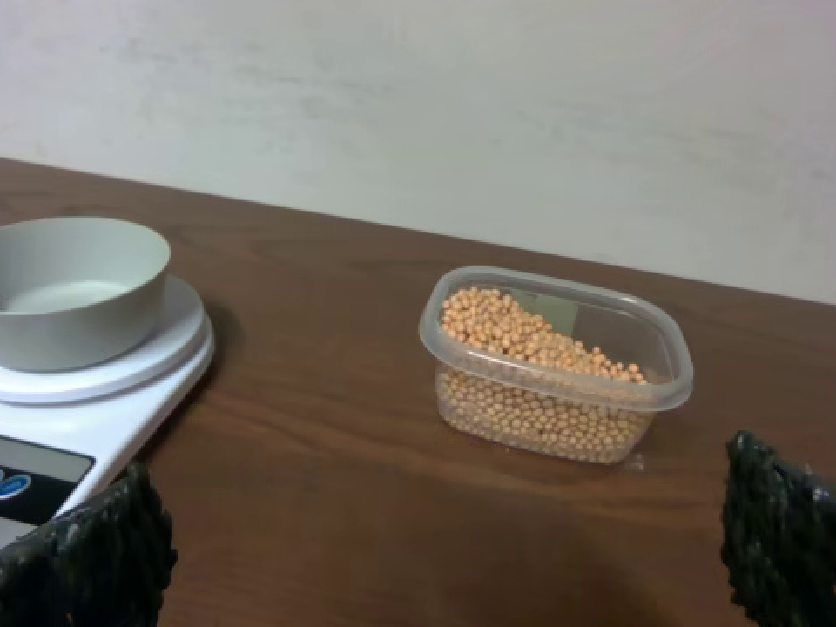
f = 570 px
**Question:** Suppose the scale located at x=6, y=443 gets bumped rightward in the photo. Does that move it toward the centre?
**Answer:** Yes

**Question:** Suppose a sheet of paper hides the photo's left half. Would most of the scale located at x=6, y=443 be hidden?
**Answer:** Yes

